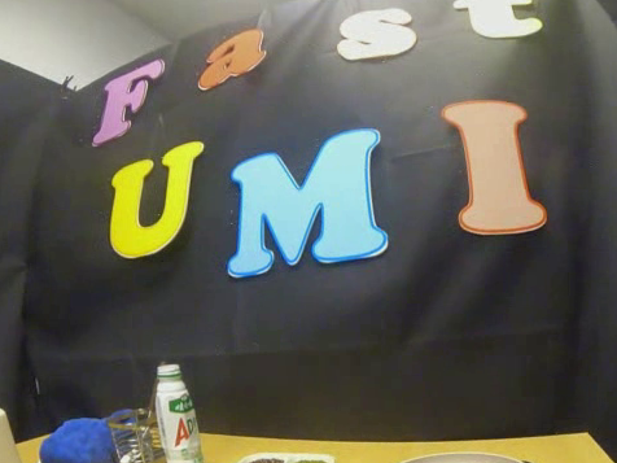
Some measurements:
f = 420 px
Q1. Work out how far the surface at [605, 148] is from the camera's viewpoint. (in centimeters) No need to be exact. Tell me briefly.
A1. The z-distance from the camera to the surface at [605, 148] is 63 cm.

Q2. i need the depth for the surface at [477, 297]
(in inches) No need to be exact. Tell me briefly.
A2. Along the camera's viewing axis, the surface at [477, 297] is 27 in out.

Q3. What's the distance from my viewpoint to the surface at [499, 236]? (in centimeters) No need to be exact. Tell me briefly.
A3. From the viewpoint of this photo, the surface at [499, 236] is 69 cm away.

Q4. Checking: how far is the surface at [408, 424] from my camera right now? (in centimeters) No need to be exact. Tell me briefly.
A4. Seen from the camera, the surface at [408, 424] lies at a depth of 66 cm.

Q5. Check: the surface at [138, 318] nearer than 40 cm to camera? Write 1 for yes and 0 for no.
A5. 0

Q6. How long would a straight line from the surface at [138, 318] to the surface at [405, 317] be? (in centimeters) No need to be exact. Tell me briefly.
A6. Straight-line distance, the surface at [138, 318] to the surface at [405, 317]: 64 cm.

